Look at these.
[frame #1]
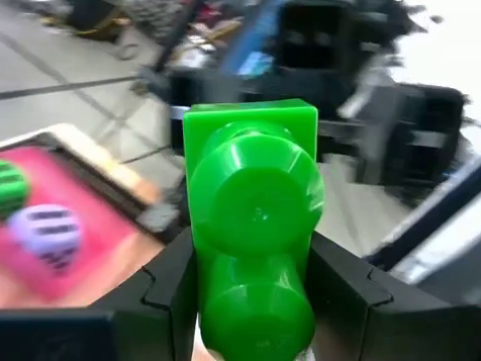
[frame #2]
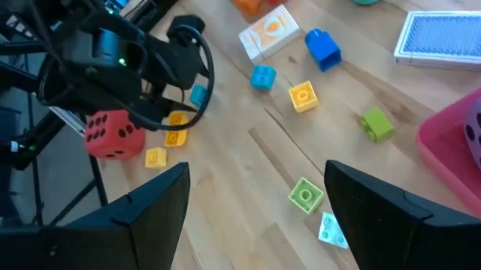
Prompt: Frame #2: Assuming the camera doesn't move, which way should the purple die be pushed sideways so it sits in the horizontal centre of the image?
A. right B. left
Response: B

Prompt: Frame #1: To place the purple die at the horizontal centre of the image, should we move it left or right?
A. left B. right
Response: B

